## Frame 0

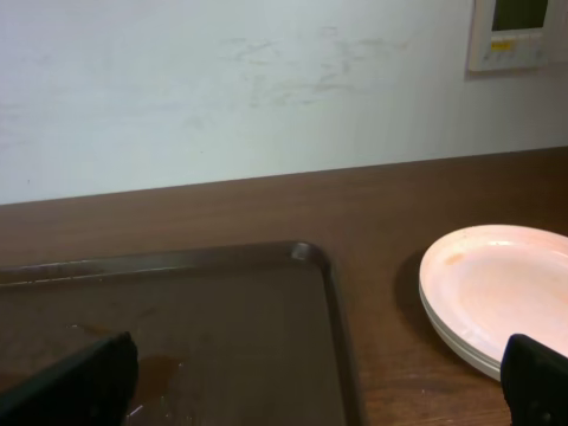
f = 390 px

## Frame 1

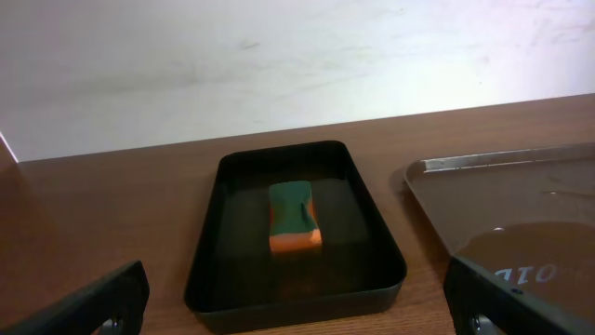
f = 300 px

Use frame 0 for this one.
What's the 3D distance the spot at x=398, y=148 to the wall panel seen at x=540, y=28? 0.270 meters
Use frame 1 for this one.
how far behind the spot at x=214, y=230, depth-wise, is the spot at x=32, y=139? 0.242 meters
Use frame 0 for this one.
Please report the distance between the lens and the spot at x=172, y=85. 0.561 meters
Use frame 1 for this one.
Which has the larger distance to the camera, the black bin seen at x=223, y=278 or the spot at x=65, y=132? The spot at x=65, y=132
